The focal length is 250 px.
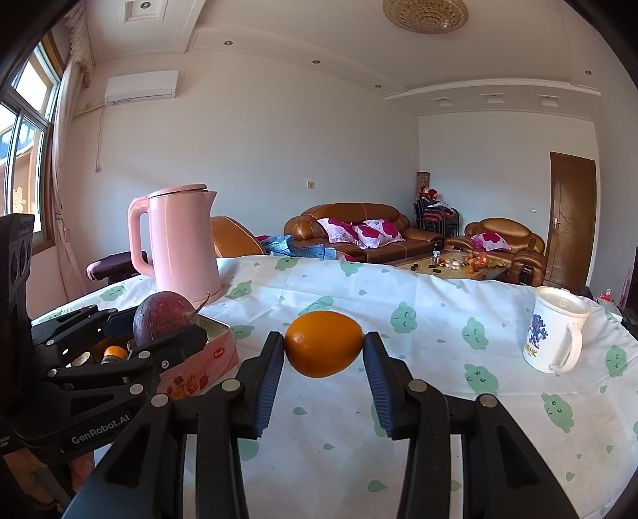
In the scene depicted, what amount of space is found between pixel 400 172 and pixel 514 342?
419.6 cm

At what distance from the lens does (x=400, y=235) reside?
3.136 meters

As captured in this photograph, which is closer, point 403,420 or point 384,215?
point 403,420

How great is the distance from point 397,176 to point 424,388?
4.349 m

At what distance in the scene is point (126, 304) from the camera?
1.325ft

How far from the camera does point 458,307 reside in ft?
1.157

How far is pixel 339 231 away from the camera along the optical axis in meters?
2.525

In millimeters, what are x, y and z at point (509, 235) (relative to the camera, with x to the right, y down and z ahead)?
(2693, -571, 2732)

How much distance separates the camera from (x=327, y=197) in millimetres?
3133

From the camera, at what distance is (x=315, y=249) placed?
5.684ft

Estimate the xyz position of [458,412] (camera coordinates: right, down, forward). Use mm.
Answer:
(46, 46, 63)

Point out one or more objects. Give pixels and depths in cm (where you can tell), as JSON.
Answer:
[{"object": "purple fruit", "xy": [161, 317], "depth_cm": 12.7}, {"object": "orange fruit", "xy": [324, 343], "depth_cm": 11.1}, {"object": "cloud-print tablecloth", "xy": [419, 331], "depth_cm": 34.3}, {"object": "white mug", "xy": [554, 333]}, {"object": "pink tin box", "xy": [199, 359]}]

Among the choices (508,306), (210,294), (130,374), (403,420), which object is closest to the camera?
(403,420)

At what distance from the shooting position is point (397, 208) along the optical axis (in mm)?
3988

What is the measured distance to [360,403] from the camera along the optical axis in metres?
0.217

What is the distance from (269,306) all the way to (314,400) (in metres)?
0.235

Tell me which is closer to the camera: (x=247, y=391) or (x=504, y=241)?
(x=247, y=391)

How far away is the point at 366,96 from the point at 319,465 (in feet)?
13.948
